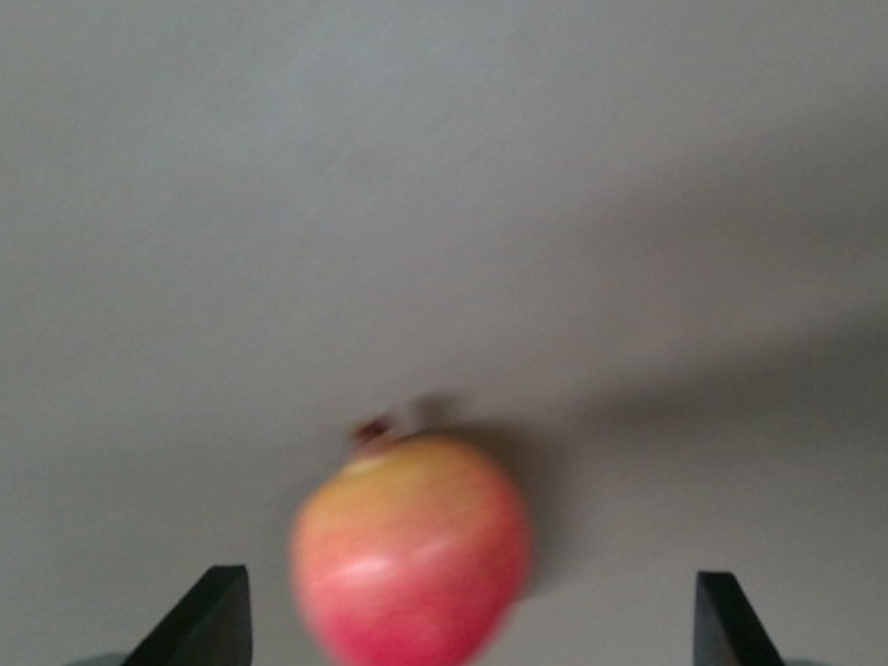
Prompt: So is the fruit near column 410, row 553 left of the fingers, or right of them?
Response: left

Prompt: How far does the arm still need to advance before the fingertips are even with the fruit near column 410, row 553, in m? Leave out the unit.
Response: 0.055

